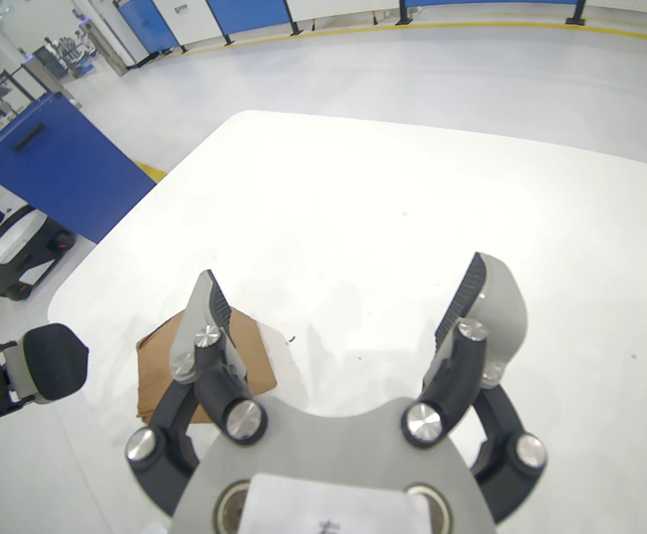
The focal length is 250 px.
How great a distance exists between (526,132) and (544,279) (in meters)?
1.46

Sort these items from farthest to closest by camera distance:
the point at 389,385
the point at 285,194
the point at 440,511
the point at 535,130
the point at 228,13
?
the point at 228,13, the point at 535,130, the point at 285,194, the point at 389,385, the point at 440,511

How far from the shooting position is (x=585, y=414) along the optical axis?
17.6 cm

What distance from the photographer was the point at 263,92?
2.34 m

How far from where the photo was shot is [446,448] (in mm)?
55

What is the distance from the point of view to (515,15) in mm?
1818

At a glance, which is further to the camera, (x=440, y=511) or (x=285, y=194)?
(x=285, y=194)

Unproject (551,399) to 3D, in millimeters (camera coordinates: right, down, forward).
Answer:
(186, 109, 188)

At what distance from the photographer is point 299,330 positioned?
0.28 meters

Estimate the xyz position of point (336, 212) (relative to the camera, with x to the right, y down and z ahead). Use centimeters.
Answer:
(2.5, -7.9, 34.8)

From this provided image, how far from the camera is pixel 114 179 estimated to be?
1116mm

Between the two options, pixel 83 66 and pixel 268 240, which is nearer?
pixel 268 240

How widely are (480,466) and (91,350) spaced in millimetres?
477

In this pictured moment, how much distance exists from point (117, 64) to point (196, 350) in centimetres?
690.9

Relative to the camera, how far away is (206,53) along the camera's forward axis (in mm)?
3831

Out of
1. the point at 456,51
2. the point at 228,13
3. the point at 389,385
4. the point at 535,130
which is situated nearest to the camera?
the point at 389,385

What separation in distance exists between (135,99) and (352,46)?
345.0 cm

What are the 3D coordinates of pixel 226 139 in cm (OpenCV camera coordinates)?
(-21.8, -29.5, 55.1)

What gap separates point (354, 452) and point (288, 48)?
3980 millimetres

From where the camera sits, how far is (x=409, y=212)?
12.39 inches

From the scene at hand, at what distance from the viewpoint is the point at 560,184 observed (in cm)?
27.4

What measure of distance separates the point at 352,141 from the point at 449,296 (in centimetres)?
31.6

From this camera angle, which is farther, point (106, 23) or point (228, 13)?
point (106, 23)
